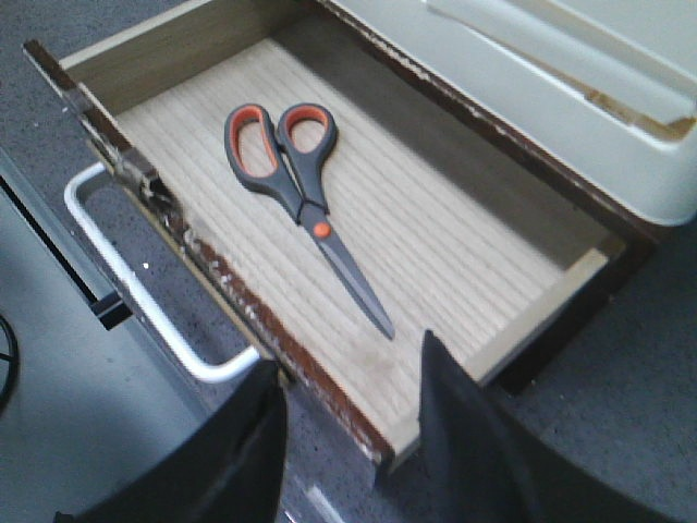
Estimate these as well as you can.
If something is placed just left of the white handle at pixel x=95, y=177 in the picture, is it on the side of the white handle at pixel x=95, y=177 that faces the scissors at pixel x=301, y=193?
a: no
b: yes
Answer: a
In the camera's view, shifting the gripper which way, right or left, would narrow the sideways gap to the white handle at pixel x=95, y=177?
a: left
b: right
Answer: a
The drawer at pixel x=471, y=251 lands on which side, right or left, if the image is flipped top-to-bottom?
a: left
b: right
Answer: b
